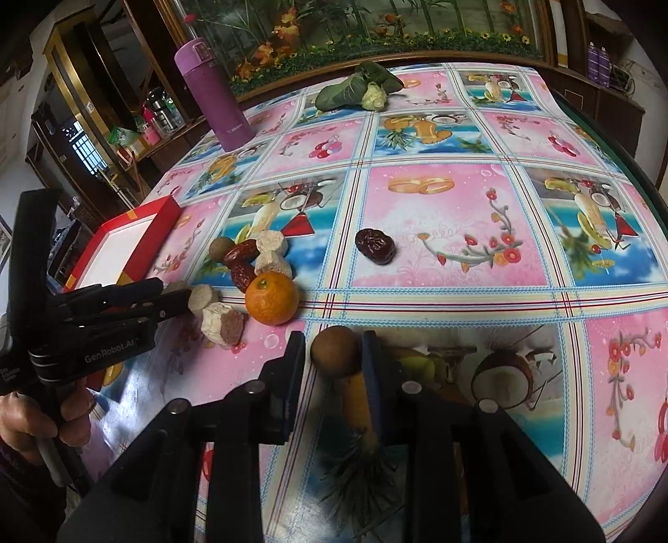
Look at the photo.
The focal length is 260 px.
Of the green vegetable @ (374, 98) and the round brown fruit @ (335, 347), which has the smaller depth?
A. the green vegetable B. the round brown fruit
B.
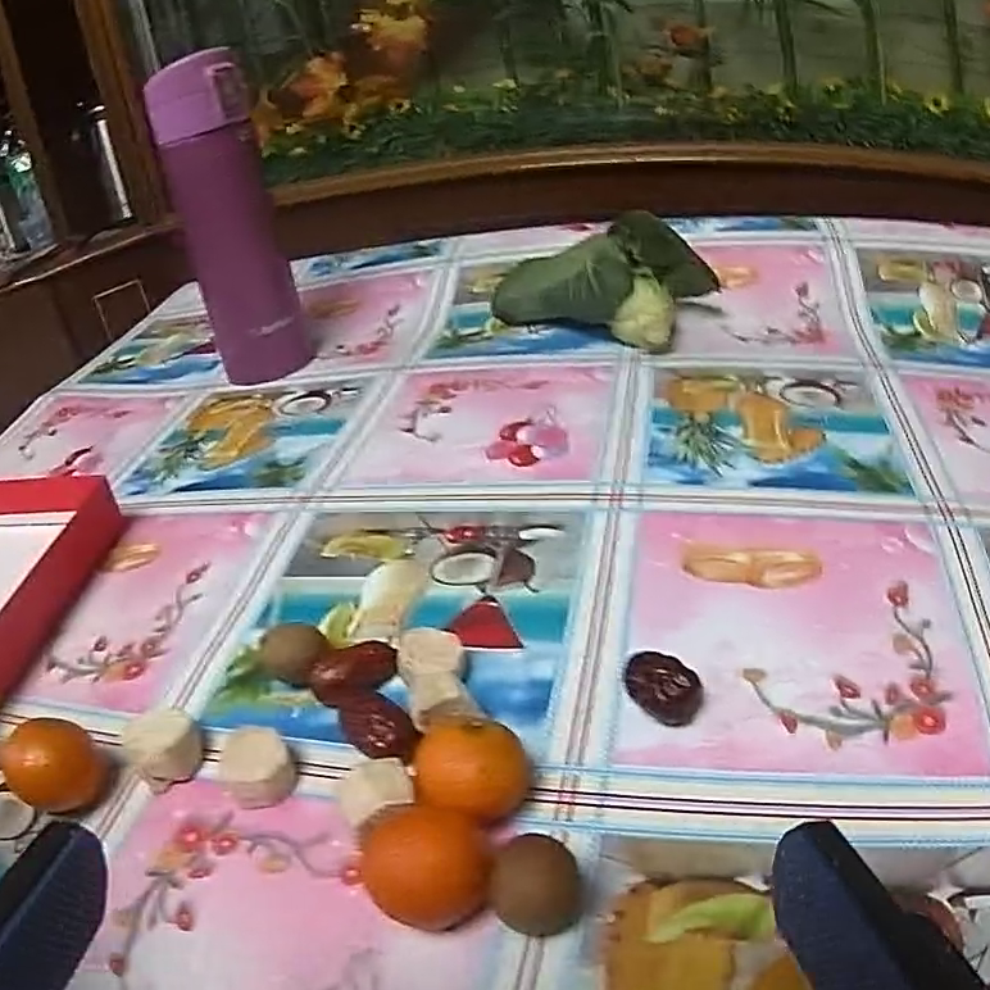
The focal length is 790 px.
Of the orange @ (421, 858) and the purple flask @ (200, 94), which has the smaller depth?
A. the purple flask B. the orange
B.
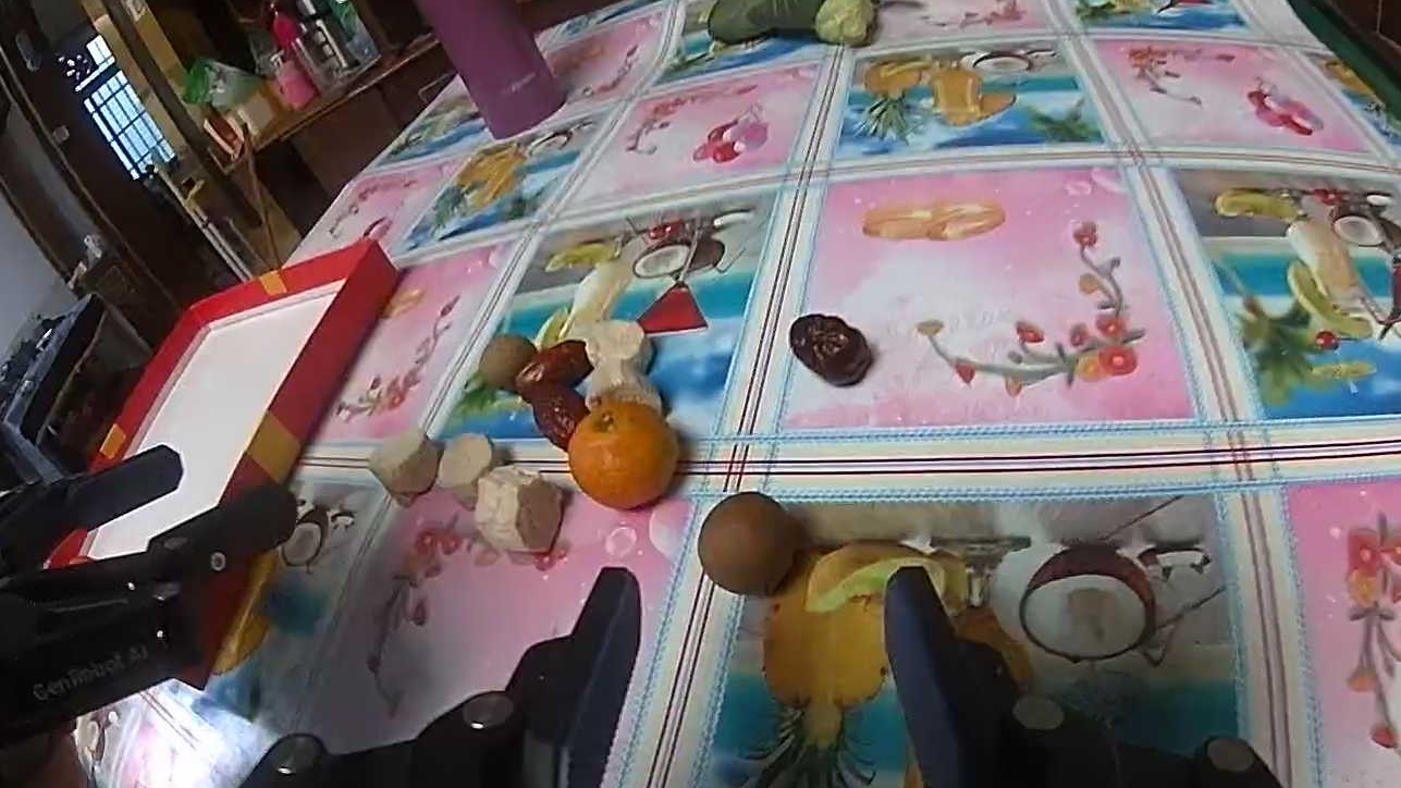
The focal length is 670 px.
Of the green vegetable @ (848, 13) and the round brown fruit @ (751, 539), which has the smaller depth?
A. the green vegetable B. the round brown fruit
B.
